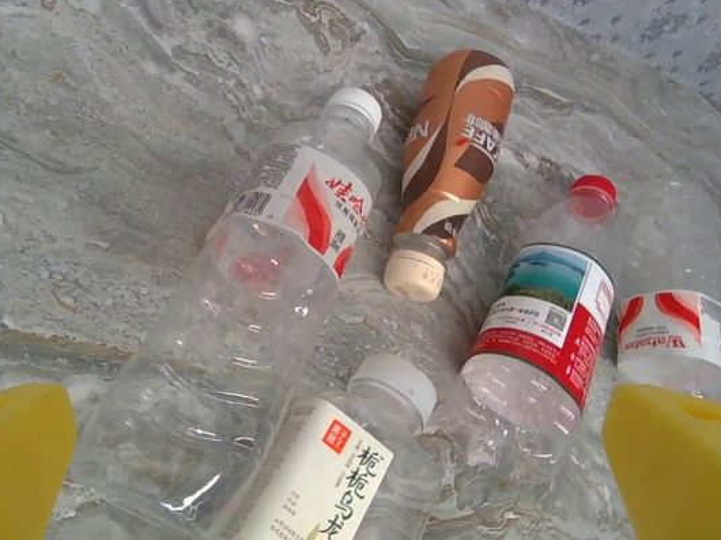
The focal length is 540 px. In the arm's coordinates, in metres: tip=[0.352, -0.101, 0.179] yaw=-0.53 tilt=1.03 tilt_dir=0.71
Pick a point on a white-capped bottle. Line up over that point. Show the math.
White-capped bottle: at (284, 256)
Where the gripper would land: (185, 453)
Offset right in the picture ≈ 0.028 m
Offset up in the picture ≈ 0.073 m
Picture right, in the arm's axes = (cos(yaw), sin(yaw)) = (cos(-0.53), sin(-0.53)) = (0.863, -0.506)
Picture up, in the arm's axes = (-sin(yaw), cos(yaw)) = (0.506, 0.863)
Move = offset right × picture right + offset up × picture up = 0.028 × (0.863, -0.506) + 0.073 × (0.506, 0.863) = (0.061, 0.049) m
Goal = tip + move = (0.352, -0.101) + (0.061, 0.049) = (0.413, -0.052) m
Length of the move = √(0.061² + 0.049²) = 0.078 m
Lined up before the move (within 0.02 m)? 0.078 ≥ 0.02, so no
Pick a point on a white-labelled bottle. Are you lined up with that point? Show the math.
White-labelled bottle: at (338, 465)
Where the gripper would land: (185, 453)
Offset right in the picture ≈ 0.063 m
Offset up in the picture ≈ 0.000 m
Picture right, in the arm's axes = (cos(yaw), sin(yaw)) = (cos(-0.53), sin(-0.53)) = (0.863, -0.506)
Picture up, in the arm's axes = (-sin(yaw), cos(yaw)) = (0.506, 0.863)
Move = offset right × picture right + offset up × picture up = 0.063 × (0.863, -0.506) + 0.000 × (0.506, 0.863) = (0.054, -0.032) m
Goal = tip + move = (0.352, -0.101) + (0.054, -0.032) = (0.406, -0.133) m
Length of the move = √(0.054² + (-0.032)²) = 0.063 m
Lined up (within 0.02 m)? 0.063 ≥ 0.02, so no
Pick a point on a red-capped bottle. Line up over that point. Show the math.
Red-capped bottle: at (542, 323)
Where the gripper would land: (185, 453)
Offset right in the picture ≈ 0.183 m
Offset up in the picture ≈ 0.073 m
Picture right, in the arm's axes = (cos(yaw), sin(yaw)) = (cos(-0.53), sin(-0.53)) = (0.863, -0.506)
Picture up, in the arm's axes = (-sin(yaw), cos(yaw)) = (0.506, 0.863)
Move = offset right × picture right + offset up × picture up = 0.183 × (0.863, -0.506) + 0.073 × (0.506, 0.863) = (0.195, -0.030) m
Goal = tip + move = (0.352, -0.101) + (0.195, -0.030) = (0.547, -0.131) m
Length of the move = √(0.195² + (-0.030)²) = 0.197 m
Lined up before the move (within 0.02 m)? 0.197 ≥ 0.02, so no
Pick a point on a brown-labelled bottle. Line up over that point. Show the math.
Brown-labelled bottle: at (453, 159)
Where the gripper would land: (185, 453)
Offset right in the picture ≈ 0.135 m
Offset up in the picture ≈ 0.163 m
Picture right, in the arm's axes = (cos(yaw), sin(yaw)) = (cos(-0.53), sin(-0.53)) = (0.863, -0.506)
Picture up, in the arm's axes = (-sin(yaw), cos(yaw)) = (0.506, 0.863)
Move = offset right × picture right + offset up × picture up = 0.135 × (0.863, -0.506) + 0.163 × (0.506, 0.863) = (0.199, 0.072) m
Goal = tip + move = (0.352, -0.101) + (0.199, 0.072) = (0.551, -0.029) m
Length of the move = √(0.199² + 0.072²) = 0.212 m
Lined up before the move (within 0.02 m)? 0.212 ≥ 0.02, so no
